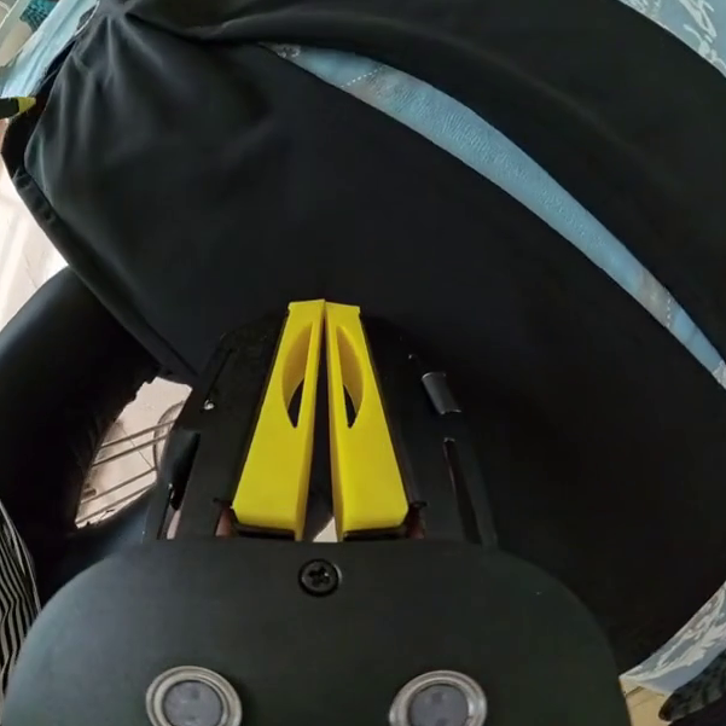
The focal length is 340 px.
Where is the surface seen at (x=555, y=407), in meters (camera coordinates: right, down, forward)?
(0.106, 0.027, 0.172)

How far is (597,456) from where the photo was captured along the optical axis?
170 millimetres

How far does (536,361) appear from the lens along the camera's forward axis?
0.17 m

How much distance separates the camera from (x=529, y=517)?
181 mm

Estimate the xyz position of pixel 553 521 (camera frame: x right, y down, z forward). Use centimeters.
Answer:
(11.6, 9.7, 17.9)

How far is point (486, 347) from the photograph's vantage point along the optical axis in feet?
0.57

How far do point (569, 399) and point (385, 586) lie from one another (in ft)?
0.54

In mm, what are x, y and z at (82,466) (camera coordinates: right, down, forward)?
(-300, 126, 284)

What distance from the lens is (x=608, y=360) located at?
0.16 metres

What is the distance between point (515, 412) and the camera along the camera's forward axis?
6.94 inches

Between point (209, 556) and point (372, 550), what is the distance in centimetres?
2.7

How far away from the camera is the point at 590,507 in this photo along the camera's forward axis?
17.4 cm

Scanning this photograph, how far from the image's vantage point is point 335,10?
0.494ft

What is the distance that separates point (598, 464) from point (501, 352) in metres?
0.09

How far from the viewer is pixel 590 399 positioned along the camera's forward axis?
167mm
